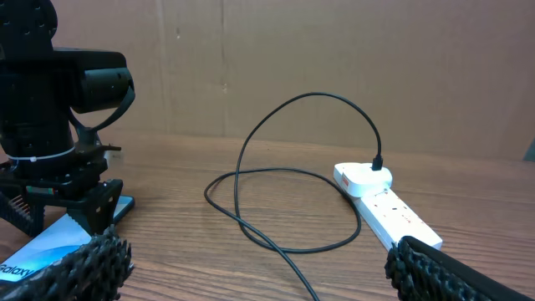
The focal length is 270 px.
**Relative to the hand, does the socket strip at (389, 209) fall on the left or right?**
Right

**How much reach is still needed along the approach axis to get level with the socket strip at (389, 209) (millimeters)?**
232 millimeters

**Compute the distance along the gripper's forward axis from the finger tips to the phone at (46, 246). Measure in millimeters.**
168 millimeters

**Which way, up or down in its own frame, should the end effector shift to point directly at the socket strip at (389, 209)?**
Down

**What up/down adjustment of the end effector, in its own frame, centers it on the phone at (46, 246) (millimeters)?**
Down: 165 millimeters

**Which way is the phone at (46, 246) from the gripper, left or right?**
Left

